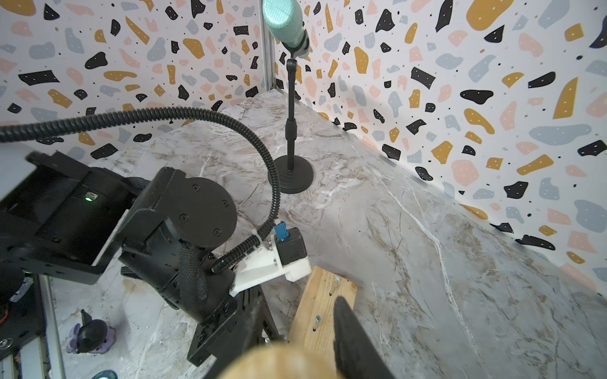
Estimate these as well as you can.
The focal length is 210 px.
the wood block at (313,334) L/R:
right
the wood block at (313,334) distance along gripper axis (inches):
4.8
